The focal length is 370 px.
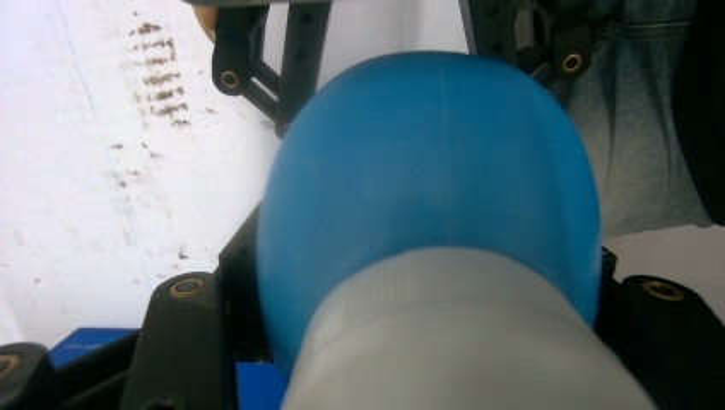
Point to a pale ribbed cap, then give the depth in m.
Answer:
(462, 333), 0.053 m

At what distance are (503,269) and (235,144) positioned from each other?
254mm

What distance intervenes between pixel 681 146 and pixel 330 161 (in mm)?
407

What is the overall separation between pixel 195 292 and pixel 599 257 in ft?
0.31

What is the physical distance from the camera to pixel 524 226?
78mm

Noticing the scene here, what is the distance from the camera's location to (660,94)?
346 mm

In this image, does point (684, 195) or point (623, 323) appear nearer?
point (623, 323)

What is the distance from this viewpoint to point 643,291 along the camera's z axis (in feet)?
0.27

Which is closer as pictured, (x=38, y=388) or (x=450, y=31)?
(x=38, y=388)

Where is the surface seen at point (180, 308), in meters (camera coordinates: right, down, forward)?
(-0.039, 0.022, 0.079)

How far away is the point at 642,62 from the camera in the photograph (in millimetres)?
350

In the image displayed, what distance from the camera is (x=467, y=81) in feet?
0.27

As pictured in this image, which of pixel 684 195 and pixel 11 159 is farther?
pixel 684 195

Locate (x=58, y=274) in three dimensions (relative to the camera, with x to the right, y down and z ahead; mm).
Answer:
(-283, 64, 342)

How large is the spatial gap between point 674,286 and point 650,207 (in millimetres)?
364

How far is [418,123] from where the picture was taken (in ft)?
0.26

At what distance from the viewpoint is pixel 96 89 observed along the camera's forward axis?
27.6cm

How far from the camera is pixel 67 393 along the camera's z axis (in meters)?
0.07
